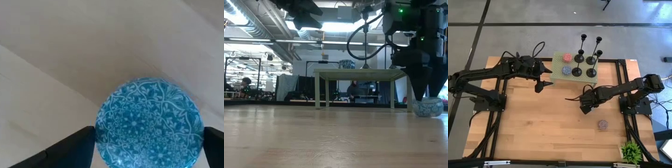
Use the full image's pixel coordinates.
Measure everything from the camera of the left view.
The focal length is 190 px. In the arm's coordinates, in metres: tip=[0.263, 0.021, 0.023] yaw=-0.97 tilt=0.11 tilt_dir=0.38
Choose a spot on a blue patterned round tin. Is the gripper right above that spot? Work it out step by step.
Blue patterned round tin: at (148, 130)
Where the gripper would land: (151, 134)
Gap right in the image ≈ -0.002 m
Gap up in the image ≈ 0.004 m
Image right, in the arm's axes = (cos(yaw), sin(yaw)) = (cos(-0.97), sin(-0.97)) = (0.565, -0.825)
Image up, in the arm's axes = (-sin(yaw), cos(yaw)) = (0.825, 0.565)
Move = gap right × image right + gap up × image up = -0.002 × (0.565, -0.825) + 0.004 × (0.825, 0.565) = (0.002, 0.004) m
Target = tip + move = (0.263, 0.021) + (0.002, 0.004) = (0.265, 0.025) m
Distance to move = √(0.002² + 0.004²) = 0.004 m
Lined up (within 0.02 m)? 0.004 < 0.02, so yes
